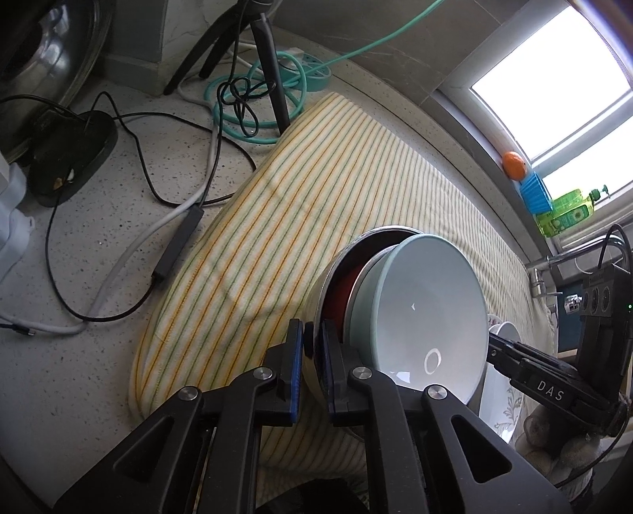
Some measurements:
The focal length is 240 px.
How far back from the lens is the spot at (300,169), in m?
Approx. 0.223 metres
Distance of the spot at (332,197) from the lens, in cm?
Approx. 22.7 centimetres
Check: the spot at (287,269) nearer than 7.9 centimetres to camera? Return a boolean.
False
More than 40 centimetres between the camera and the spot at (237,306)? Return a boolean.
False
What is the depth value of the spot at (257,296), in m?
Approx. 0.172 metres
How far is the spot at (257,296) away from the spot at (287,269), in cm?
Approx. 3.3 centimetres
